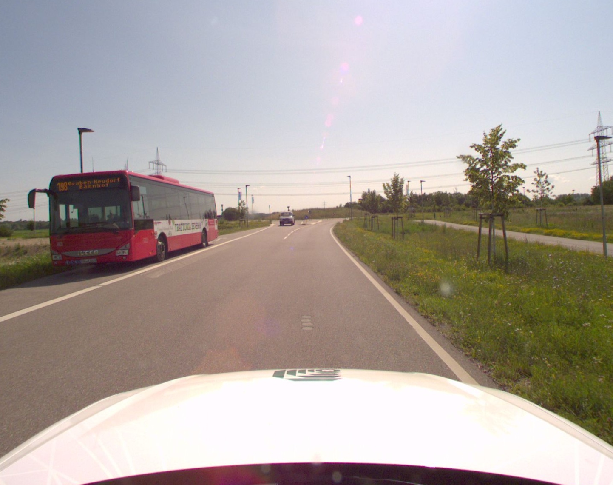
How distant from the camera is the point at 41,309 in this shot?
712 cm

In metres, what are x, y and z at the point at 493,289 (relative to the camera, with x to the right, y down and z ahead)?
(3.23, 0.79, 7.27)

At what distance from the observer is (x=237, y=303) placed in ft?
23.5

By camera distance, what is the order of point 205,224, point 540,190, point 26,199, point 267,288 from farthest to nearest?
point 540,190 → point 205,224 → point 26,199 → point 267,288

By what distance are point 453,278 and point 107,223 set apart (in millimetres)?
9571

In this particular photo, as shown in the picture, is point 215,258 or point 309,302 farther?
point 215,258

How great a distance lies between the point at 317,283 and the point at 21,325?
207 inches

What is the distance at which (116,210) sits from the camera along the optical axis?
1446 cm

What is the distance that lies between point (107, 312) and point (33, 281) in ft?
20.5

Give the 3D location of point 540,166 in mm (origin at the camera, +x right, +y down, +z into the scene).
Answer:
(19736, -6398, 34712)

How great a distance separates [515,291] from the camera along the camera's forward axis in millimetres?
6589

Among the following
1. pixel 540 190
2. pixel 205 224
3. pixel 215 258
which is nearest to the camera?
pixel 215 258

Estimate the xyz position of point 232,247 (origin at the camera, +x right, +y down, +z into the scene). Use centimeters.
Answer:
(-357, 22, 1973)

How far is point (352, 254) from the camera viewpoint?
15.6 m

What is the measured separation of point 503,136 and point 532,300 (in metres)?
7.77

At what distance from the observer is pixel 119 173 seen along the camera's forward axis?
12.0 meters

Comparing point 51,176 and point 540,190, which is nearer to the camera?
point 51,176

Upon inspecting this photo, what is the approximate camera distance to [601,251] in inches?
699

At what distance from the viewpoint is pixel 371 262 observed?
42.6 feet

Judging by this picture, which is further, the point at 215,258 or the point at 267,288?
the point at 215,258

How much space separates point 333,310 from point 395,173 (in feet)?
68.5

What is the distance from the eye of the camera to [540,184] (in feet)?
114

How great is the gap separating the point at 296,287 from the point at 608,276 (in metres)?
7.81
